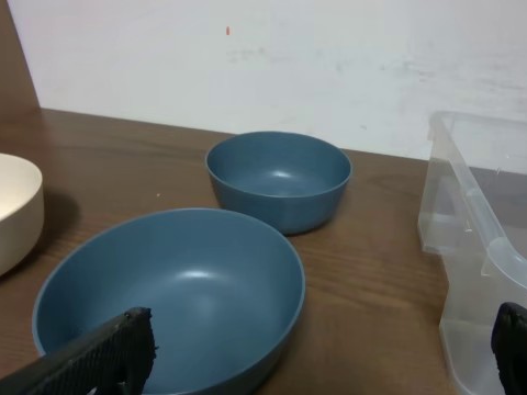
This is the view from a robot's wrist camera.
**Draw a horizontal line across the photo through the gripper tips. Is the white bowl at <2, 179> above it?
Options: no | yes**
yes

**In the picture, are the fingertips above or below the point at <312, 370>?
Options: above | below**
above

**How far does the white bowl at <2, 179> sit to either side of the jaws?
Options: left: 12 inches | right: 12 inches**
left: 12 inches

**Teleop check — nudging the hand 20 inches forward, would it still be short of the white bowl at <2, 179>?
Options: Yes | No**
No

